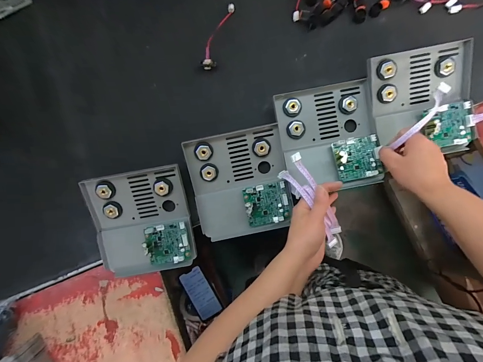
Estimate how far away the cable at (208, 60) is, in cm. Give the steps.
Opposite edges: (229, 3), (205, 70)
Physical size across the view: about 13.1 cm
Apparent size = sqrt((229 - 205)^2 + (70 - 3)^2) = 71 px
Focal length: about 250 px
Depth = focal length * physical size / apparent size = 250 * 13.1 / 71 = 46.1 cm
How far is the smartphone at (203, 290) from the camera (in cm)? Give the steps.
Opposite edges: (188, 272), (213, 316)
Physical size across the view: about 15.0 cm
Apparent size = sqrt((213 - 188)^2 + (316 - 272)^2) = 51 px
Depth = focal length * physical size / apparent size = 250 * 15.0 / 51 = 73.5 cm
